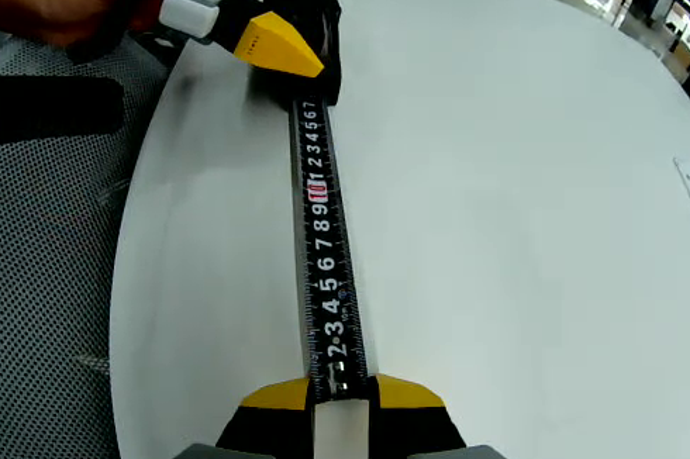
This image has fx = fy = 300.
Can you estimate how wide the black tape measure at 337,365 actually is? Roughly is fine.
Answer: 1 inch.
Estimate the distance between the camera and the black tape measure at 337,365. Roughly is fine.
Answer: 4 inches.
